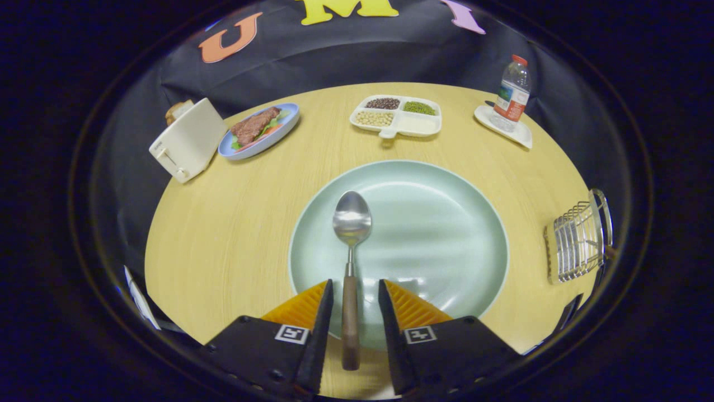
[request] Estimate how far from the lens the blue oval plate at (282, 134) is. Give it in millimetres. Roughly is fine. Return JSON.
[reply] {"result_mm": 277}
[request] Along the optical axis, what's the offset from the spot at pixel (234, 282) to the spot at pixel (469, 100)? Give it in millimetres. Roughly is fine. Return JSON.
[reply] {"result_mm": 201}
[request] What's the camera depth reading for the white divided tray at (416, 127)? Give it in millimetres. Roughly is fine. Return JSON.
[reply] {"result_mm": 250}
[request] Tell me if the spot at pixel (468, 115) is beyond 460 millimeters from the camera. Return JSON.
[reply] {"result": false}
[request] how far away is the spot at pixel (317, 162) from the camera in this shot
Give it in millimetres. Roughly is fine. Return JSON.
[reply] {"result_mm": 243}
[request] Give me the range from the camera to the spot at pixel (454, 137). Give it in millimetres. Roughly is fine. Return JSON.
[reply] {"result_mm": 246}
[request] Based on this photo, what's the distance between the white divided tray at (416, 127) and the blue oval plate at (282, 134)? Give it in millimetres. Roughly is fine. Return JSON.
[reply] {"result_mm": 225}
